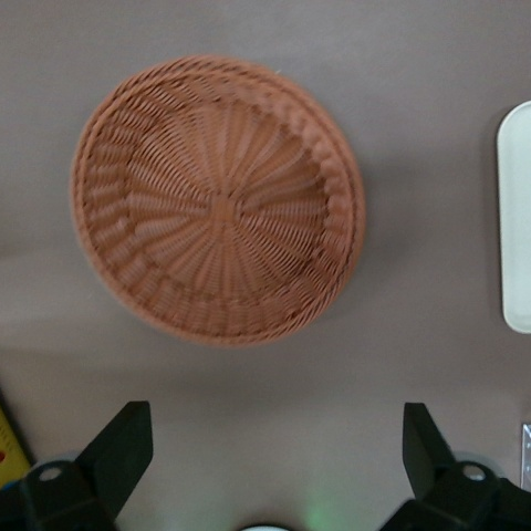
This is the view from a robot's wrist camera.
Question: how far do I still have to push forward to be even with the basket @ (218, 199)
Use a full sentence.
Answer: The approach-axis offset between the TCP and the basket @ (218, 199) is 12.6 inches.

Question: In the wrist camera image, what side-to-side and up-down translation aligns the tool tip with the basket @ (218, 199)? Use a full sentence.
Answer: Depth aside, aligning with the basket @ (218, 199) needs a move of 3.5 inches left and 3.1 inches up.

